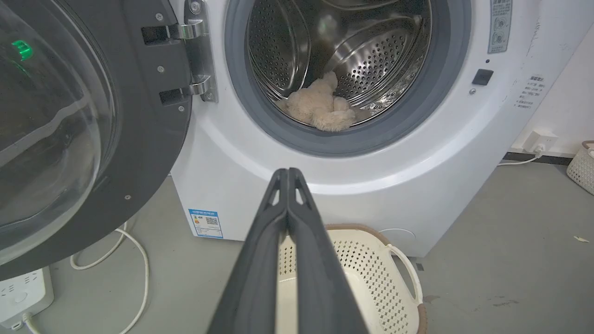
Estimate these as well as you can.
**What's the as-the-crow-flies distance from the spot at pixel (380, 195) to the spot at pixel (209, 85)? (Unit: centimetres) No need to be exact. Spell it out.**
thirty-seven centimetres

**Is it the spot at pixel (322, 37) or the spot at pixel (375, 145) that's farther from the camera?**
the spot at pixel (322, 37)

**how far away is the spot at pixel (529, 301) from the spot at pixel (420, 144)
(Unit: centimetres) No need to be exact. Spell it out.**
fifty-five centimetres

